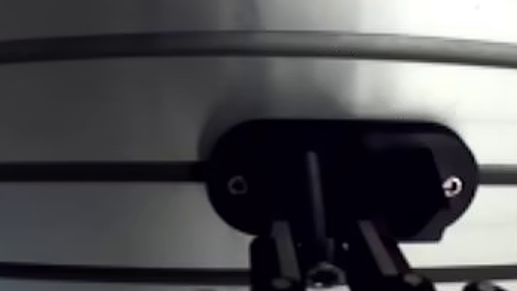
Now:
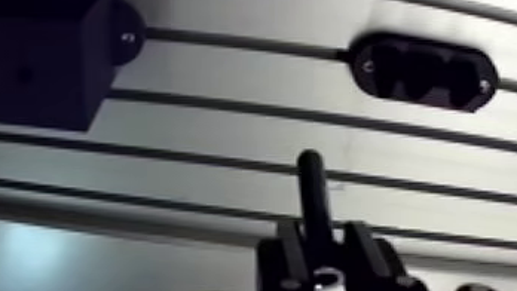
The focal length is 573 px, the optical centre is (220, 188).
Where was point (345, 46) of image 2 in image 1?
[195, 155]
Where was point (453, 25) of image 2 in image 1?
[383, 88]
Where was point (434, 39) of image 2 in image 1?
[351, 117]
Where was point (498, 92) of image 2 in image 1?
[479, 192]
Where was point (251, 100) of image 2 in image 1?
[70, 260]
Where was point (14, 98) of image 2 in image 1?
out of view
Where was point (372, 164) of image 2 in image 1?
out of view
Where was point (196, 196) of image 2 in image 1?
out of view
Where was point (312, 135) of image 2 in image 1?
out of view
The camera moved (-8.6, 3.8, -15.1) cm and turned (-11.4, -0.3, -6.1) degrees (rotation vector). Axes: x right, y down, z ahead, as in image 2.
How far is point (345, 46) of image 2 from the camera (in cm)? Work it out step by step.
In image 1: (195, 155)
Lens distortion: too large to triangulate
Depth by eye ~ 36.0 cm
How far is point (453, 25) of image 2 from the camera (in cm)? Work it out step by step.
In image 1: (383, 88)
Lens distortion: too large to triangulate
Depth by eye ~ 34.0 cm
